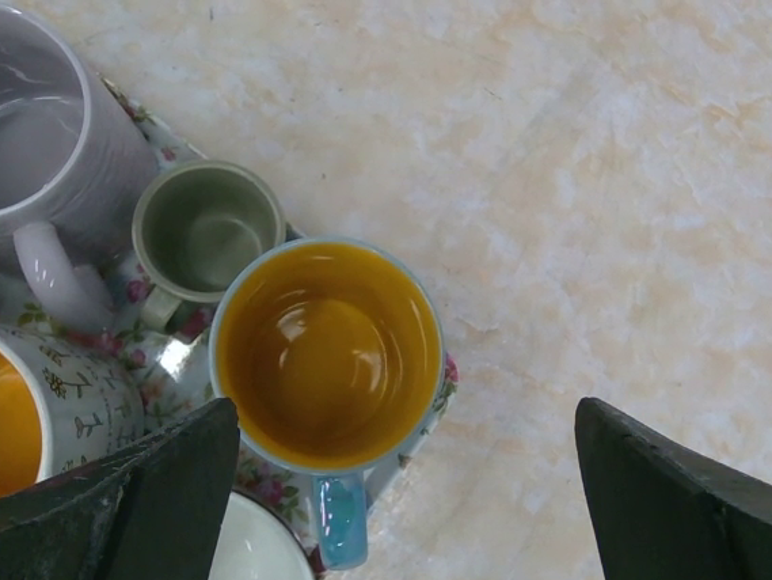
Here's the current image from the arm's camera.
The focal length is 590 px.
<question>Hey, is the hand aimed at the light blue cup at (335, 474) to within about 5 cm? True or false?</question>
<answer>false</answer>
<question>How far does the grey-green cup at (208, 213) sit from the gripper fingertips? Roughly is fine.</question>
<answer>20 cm</answer>
<question>For alignment with the tray at (164, 359), is a rightward move of the end effector required? True or false?</question>
<answer>false</answer>
<question>Suppose you drive the end effector forward by 6 cm. Would you still come up short of the tray at (164, 359)? True or false?</question>
<answer>true</answer>
